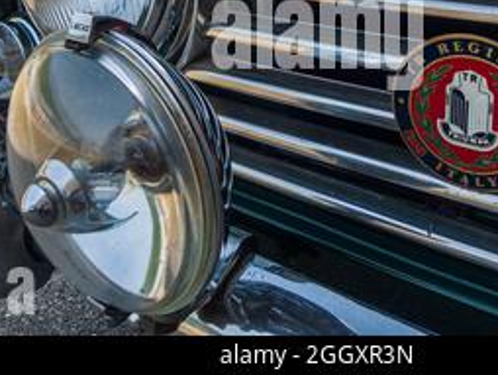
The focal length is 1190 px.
(1) Tell me the distance between the camera and the round headlight at (120, 173). Answer in centimetres.
Solution: Approximately 76.5 cm.
(2) Determine the length of the round headlight at (120, 173). Answer in centimetres.
Solution: Estimated 19.6 cm.
